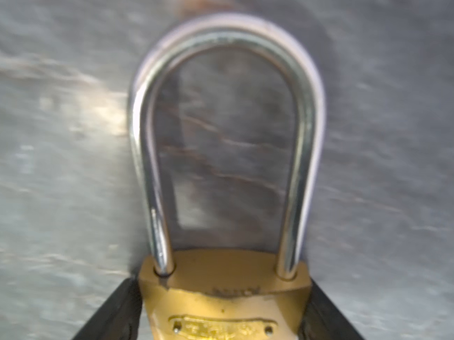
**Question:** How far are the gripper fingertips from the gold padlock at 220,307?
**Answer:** Around 1.9 centimetres

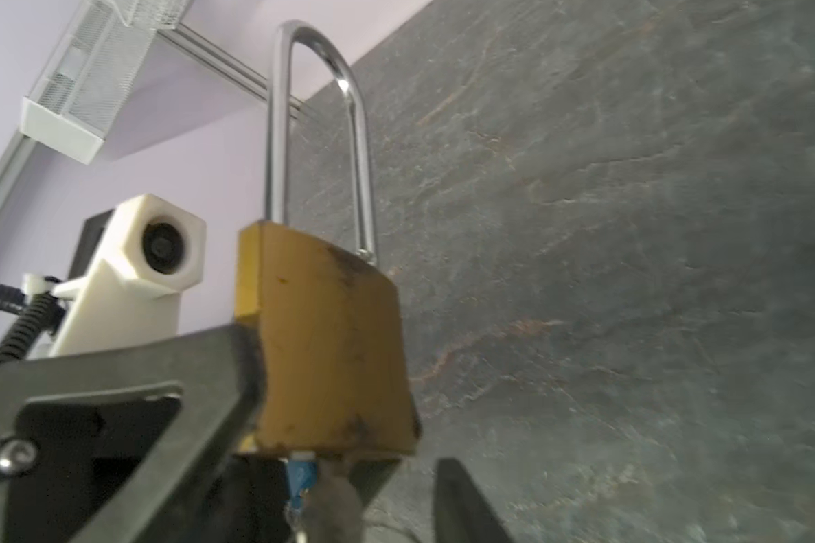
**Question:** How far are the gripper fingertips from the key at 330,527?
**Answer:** Around 0.7 centimetres

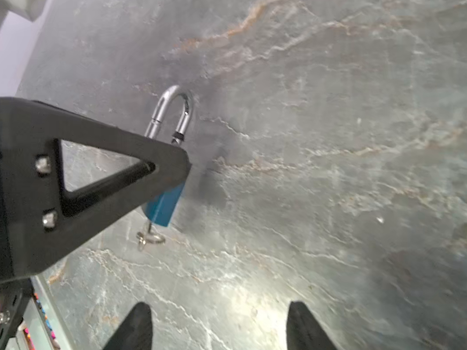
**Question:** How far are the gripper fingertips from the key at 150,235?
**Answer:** Around 12.0 centimetres

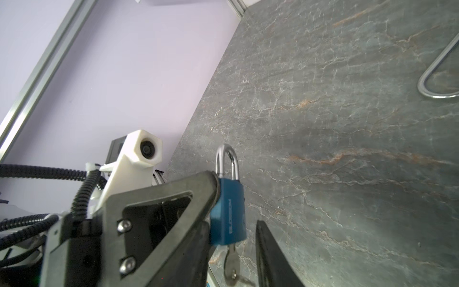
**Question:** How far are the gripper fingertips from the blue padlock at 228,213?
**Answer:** Around 0.9 centimetres

